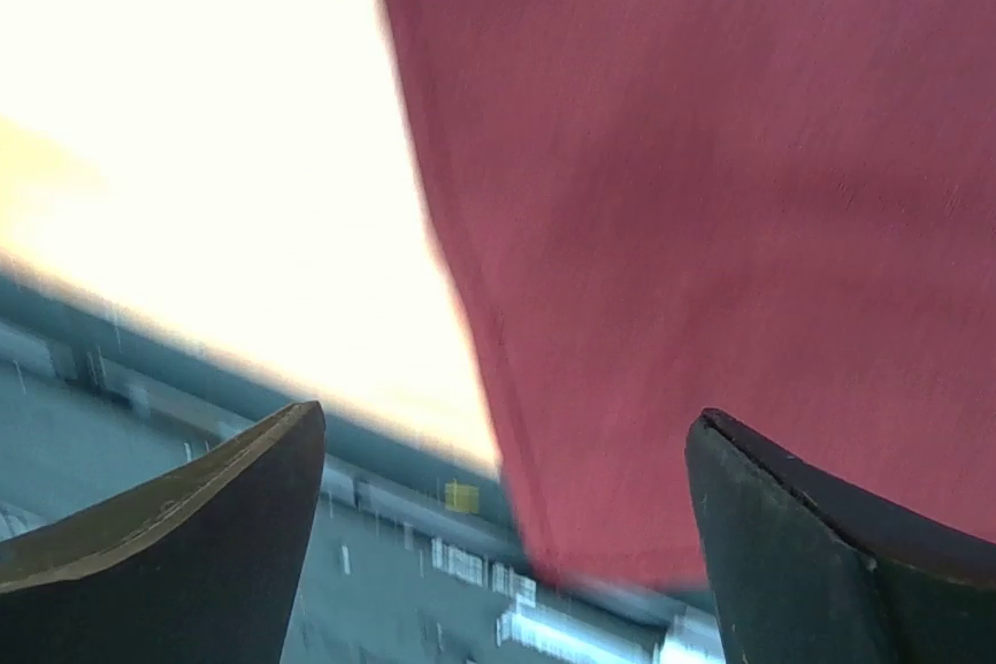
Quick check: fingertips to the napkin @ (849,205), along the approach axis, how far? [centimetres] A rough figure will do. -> around 7 centimetres
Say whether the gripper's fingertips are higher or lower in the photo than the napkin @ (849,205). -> lower
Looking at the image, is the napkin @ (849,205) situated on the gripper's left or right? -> right
